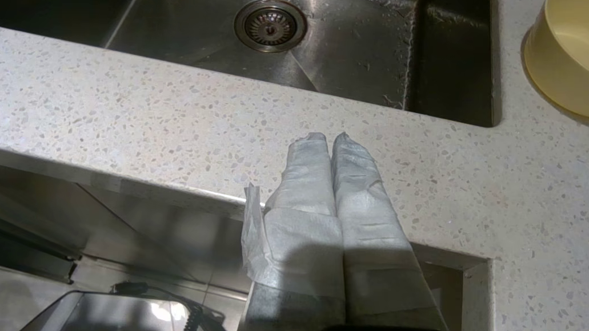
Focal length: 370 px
Which is further into the scene, the spot at (502, 189) or the spot at (413, 97)? Answer: the spot at (413, 97)
Which sits in front relative to the camera, the spot at (380, 150) or the spot at (283, 49)? Answer: the spot at (380, 150)
Is the spot at (379, 3) less than 1000 millimetres from the camera? Answer: yes
quick q: the spot at (152, 91) under 400 millimetres from the cam? Answer: yes
Please determine how far apart the spot at (380, 150) and the spot at (413, 97) are. Measure in millimeters. Answer: 312 millimetres
how far away is the spot at (152, 91) from the spot at (379, 3)
Measure in millimeters. Answer: 491 millimetres
What distance is the spot at (541, 50) from the camera at, in millimeters? Answer: 271 millimetres
